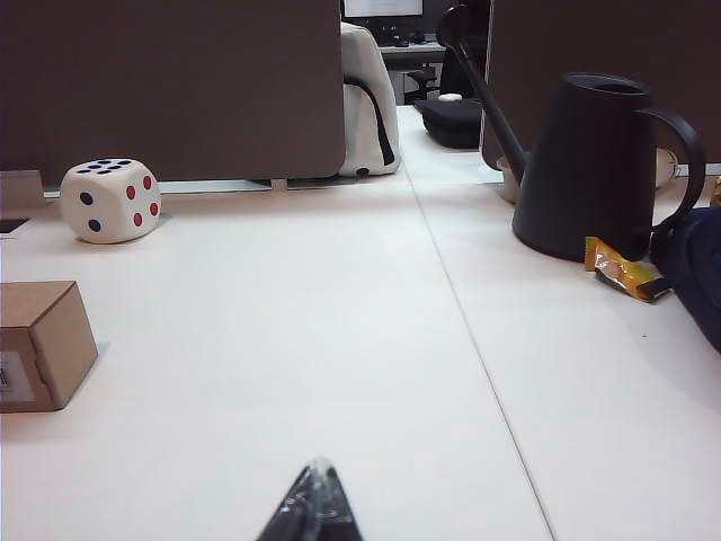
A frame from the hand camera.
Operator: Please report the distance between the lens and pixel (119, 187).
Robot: Roughly 57 cm from the viewpoint.
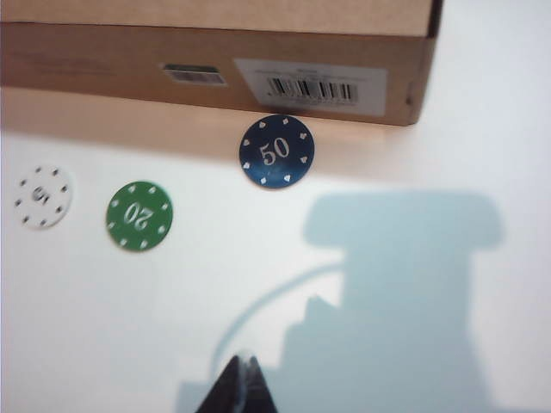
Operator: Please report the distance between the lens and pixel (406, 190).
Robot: Roughly 18 cm from the viewpoint.
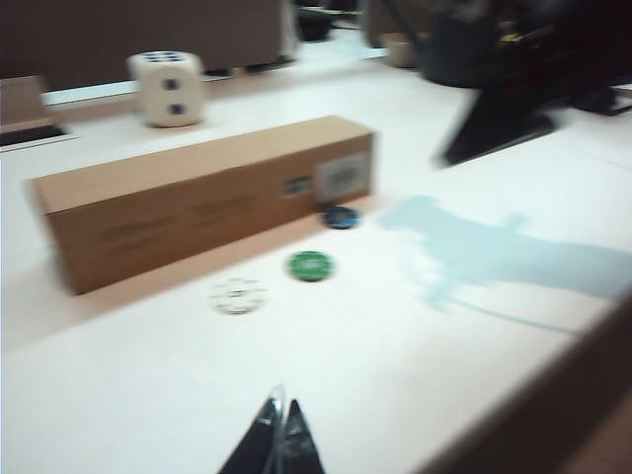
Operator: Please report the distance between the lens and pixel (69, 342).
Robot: Roughly 28 cm from the viewpoint.
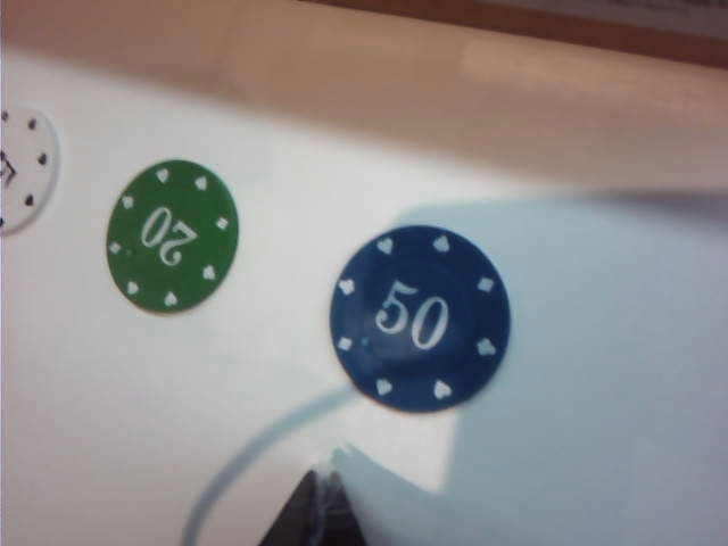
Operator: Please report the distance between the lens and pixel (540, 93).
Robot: Roughly 11 cm from the viewpoint.
